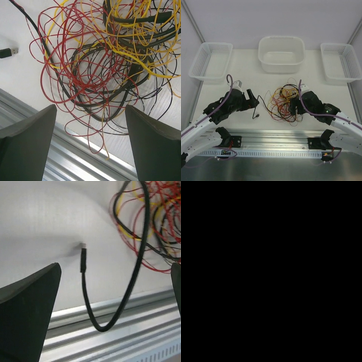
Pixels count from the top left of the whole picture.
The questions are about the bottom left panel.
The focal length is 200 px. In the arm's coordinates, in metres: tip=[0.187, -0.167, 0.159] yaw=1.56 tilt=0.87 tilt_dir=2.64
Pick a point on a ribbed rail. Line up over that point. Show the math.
Ribbed rail: pixel (156, 304)
Going straight down, the gripper lands at: (62, 242)
Gap right in the image: about 0.183 m
Gap up in the image: about -0.136 m
Image right, in the arm's axes = (cos(yaw), sin(yaw)) = (cos(1.56), sin(1.56)) = (0.011, 1.000)
Image up, in the arm's axes = (-sin(yaw), cos(yaw)) = (-1.000, 0.011)
Move = gap right * image right + gap up * image up = 0.183 * (0.011, 1.000) + (-0.136) * (-1.000, 0.011) = (0.138, 0.182) m
New position = tip + move = (0.187, -0.167) + (0.138, 0.182) = (0.325, 0.015) m
Length of the move = sqrt(0.138^2 + 0.182^2) = 0.228 m
Lined up before moving (within 0.02 m)? 0.228 >= 0.02, so no
